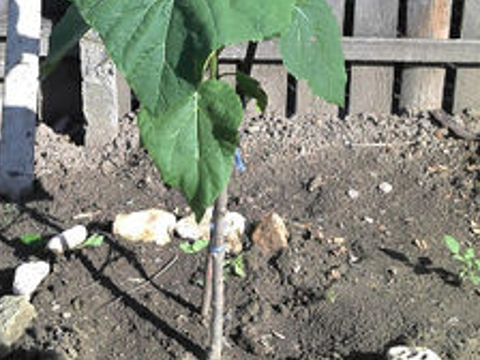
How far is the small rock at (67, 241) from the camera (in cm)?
340.8
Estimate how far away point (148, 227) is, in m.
3.473
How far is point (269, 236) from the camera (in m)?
3.438
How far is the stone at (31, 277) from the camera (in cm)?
323.0
